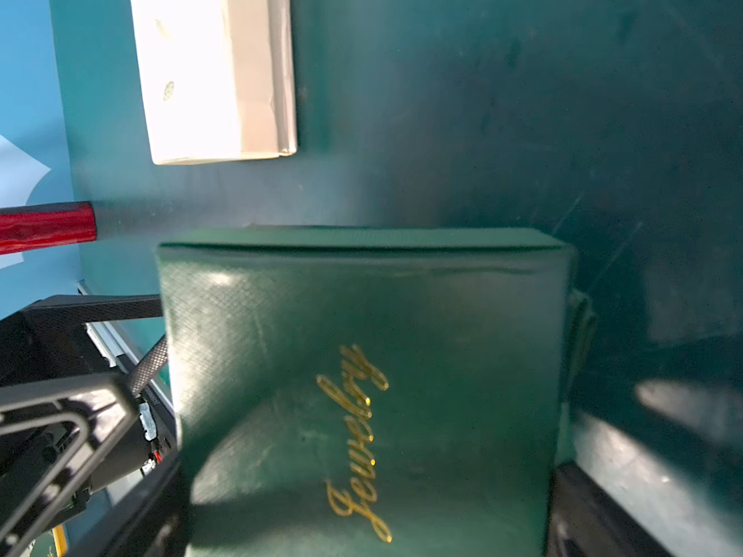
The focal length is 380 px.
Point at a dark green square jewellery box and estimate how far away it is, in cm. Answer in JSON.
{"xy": [375, 356], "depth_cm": 7.3}
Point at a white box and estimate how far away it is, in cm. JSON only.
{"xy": [210, 3], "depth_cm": 14.7}
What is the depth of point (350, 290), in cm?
7.1
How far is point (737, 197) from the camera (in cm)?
8.1
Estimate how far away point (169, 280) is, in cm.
7.4
